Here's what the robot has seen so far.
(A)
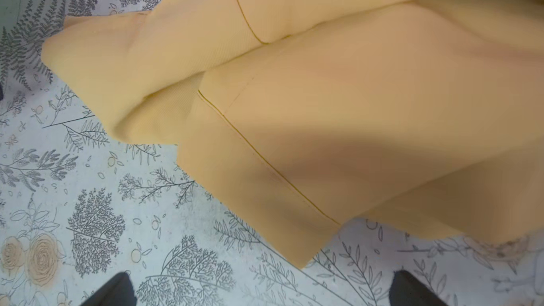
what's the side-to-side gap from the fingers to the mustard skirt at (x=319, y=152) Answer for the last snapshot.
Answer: 1.2 inches to the right, more or less.
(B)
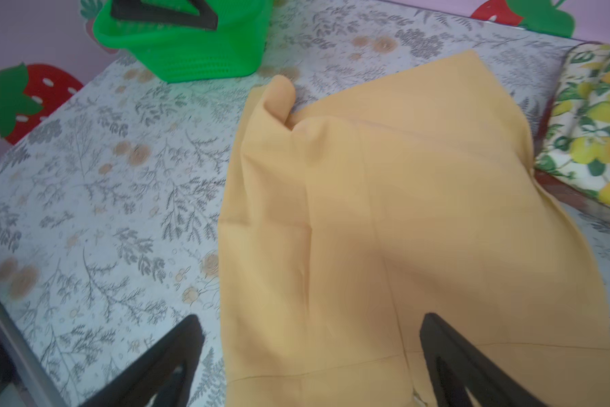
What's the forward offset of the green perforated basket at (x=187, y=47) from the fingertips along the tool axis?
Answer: The green perforated basket at (x=187, y=47): 13.8 inches.
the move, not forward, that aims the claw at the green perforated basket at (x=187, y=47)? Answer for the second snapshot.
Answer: It needs 7.3 inches to the left and 4.9 inches up.
